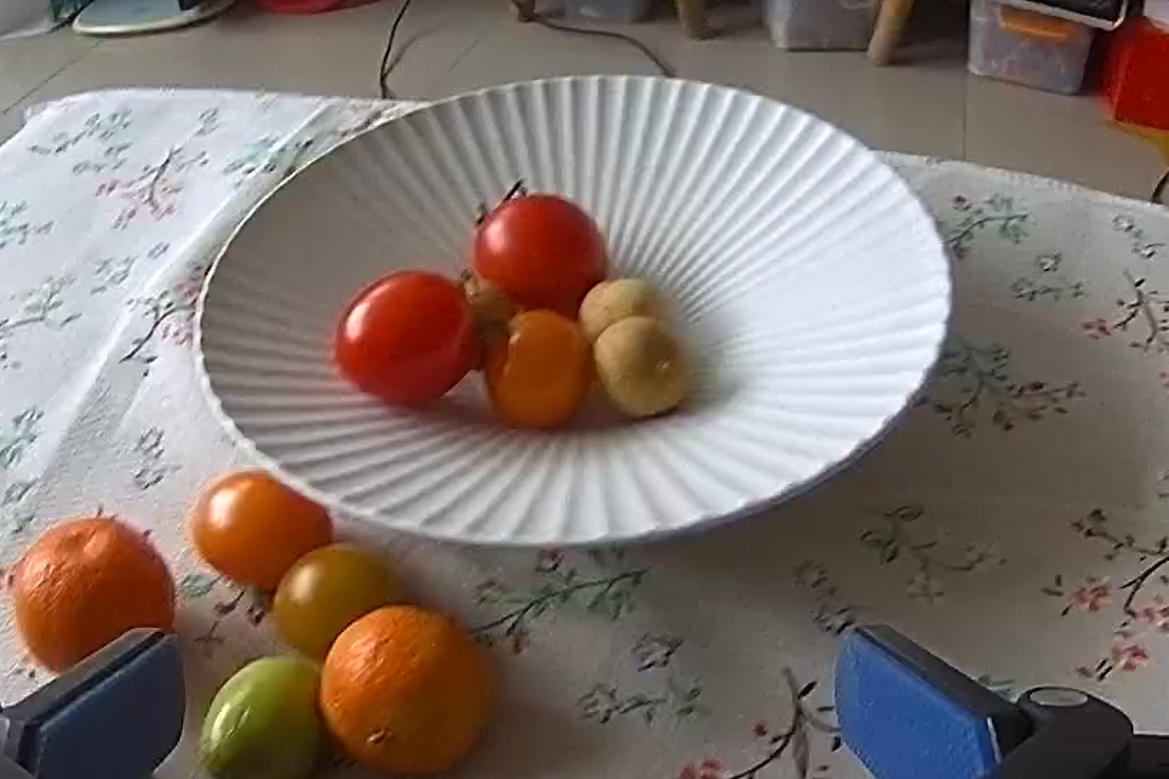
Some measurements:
If this image were projected onto a see-through screen, is the white ribbed plate at column 800, row 268 on the left or right for viewers behind the screen?
left

Scanning this image left to right, as in English, would you reach the white ribbed plate at column 800, row 268 before or after the centre?
after

Scanning upward from the bottom edge of the image, which of the small orange fruit at column 403, row 681 or the red tomato at column 403, row 340 do you hit first?
the small orange fruit

